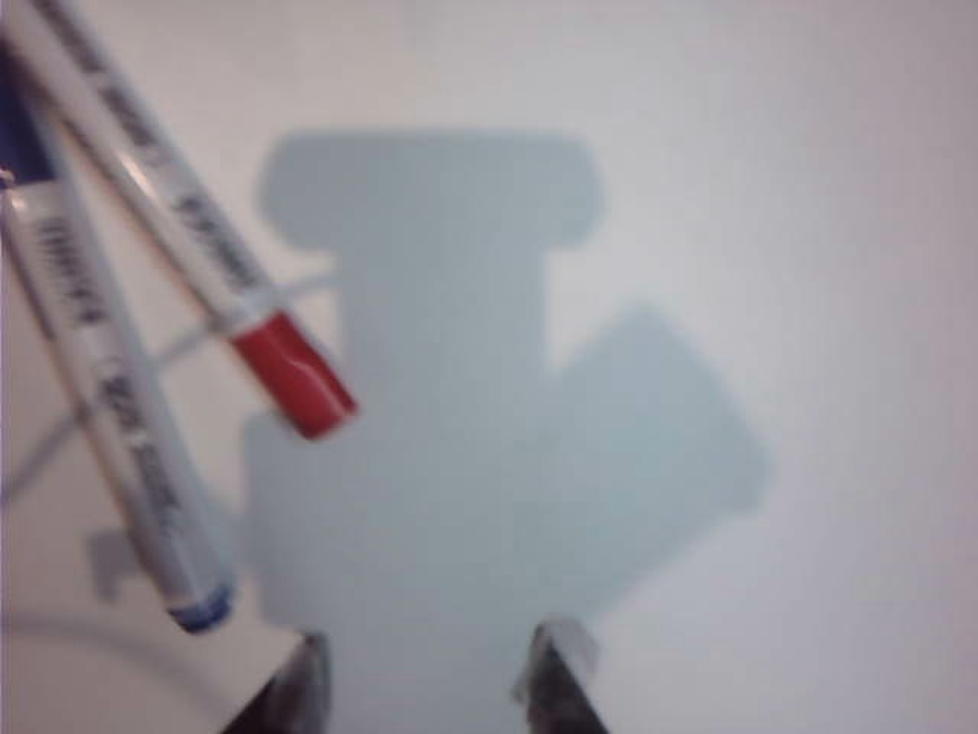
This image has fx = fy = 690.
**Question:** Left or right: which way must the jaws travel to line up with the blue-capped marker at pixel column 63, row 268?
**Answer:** Left

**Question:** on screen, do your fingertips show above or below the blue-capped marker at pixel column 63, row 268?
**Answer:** Below

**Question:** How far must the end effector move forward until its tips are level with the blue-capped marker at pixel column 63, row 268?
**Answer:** 7.8 centimetres

